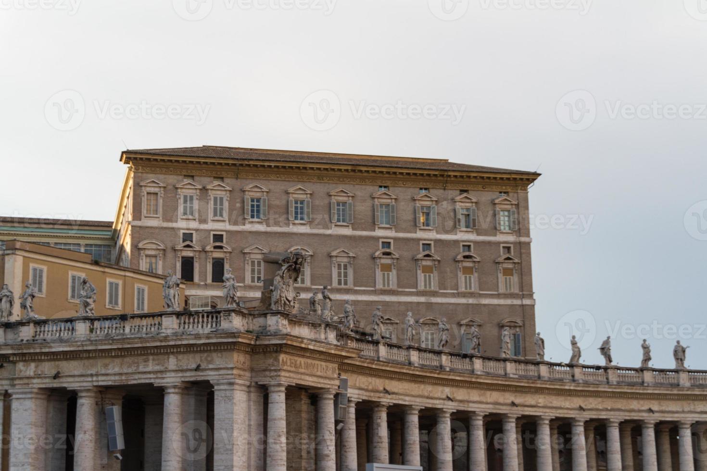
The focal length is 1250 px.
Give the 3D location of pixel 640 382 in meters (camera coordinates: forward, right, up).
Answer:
(78.25, 18.00, -9.23)

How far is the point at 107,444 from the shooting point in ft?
171

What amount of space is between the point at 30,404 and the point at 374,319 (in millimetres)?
20618

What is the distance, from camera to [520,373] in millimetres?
72812

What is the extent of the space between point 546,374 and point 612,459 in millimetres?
7562

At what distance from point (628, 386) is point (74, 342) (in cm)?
3864

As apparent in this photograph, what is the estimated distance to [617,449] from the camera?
7688 centimetres

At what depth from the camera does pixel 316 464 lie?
5453 centimetres

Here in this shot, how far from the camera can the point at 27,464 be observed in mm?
51625

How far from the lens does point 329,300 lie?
61688 millimetres

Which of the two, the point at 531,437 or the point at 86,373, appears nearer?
the point at 86,373

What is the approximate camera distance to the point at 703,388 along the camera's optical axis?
79.9 metres

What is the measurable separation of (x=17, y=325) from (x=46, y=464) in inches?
238

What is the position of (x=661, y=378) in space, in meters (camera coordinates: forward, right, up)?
(79.56, 19.59, -9.08)

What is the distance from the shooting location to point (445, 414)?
66.7 meters

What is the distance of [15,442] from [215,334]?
996cm

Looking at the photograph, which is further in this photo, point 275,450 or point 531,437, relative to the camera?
point 531,437

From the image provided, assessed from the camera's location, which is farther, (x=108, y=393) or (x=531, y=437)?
(x=531, y=437)

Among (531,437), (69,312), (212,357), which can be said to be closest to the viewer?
(212,357)

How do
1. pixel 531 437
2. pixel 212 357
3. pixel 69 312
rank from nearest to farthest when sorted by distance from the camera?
1. pixel 212 357
2. pixel 69 312
3. pixel 531 437

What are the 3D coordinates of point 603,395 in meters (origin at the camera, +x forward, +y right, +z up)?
(76.62, 15.32, -9.84)

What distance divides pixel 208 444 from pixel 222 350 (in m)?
5.22

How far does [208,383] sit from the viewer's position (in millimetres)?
50906
